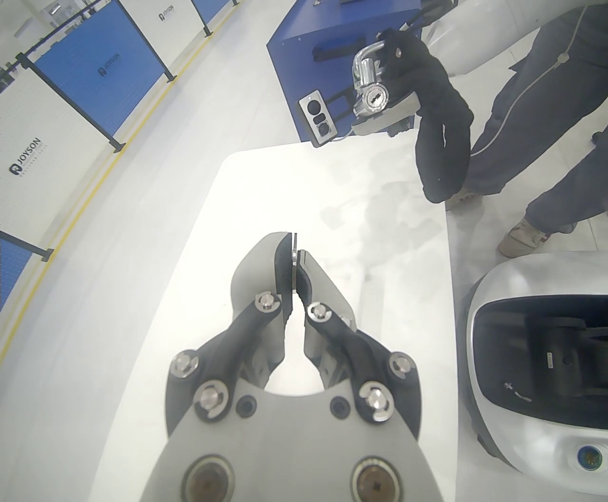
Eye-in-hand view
[request] I want to know how far the surface at x=424, y=277 is from the camera.
A: 0.57 m
B: 0.25 m
C: 0.85 m
D: 0.38 m
[reply] D: 0.38 m
[request] I want to know how far the surface at x=50, y=300 is from the camera.
A: 1.81 m
B: 7.06 m
C: 2.85 m
D: 4.48 m
[reply] A: 1.81 m
[request] I want to know how far the surface at x=107, y=146 is from the camera.
A: 2.61 m
B: 5.75 m
[reply] A: 2.61 m
[request] I want to know how far the surface at x=245, y=149 is from the camera.
A: 1.84 m
B: 1.01 m
C: 3.35 m
[reply] A: 1.84 m
[request] I want to know how far the surface at x=114, y=390 is from the camera.
A: 1.23 m
B: 0.28 m
C: 2.58 m
D: 0.59 m
[reply] A: 1.23 m
